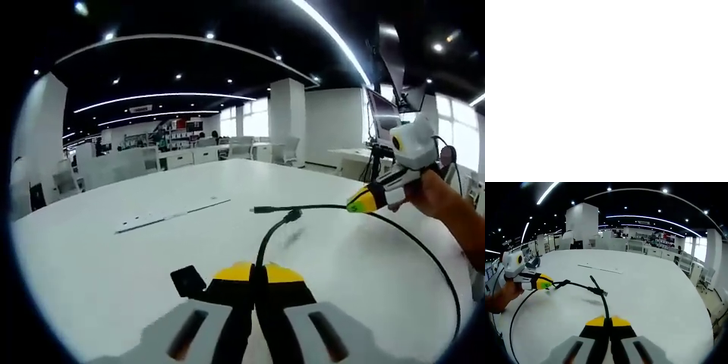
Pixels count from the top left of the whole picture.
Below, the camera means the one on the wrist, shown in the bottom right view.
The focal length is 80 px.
Q1. Which is nearer to us in this shot, pixel (652, 231) or the strip at (599, 268)?
A1. The strip at (599, 268)

Q2. what is distance of pixel (592, 282) to the camera
Round it.
A2. 29 cm

Q3. Give me the range from the camera to pixel (544, 252). Round it.
A3. 452 cm

Q4. So how far away from us is pixel (642, 221) in this picture? Round it.
A4. 435 cm

Q5. Distance from the strip at (599, 268) to pixel (645, 307)? Round it.
A5. 29 cm

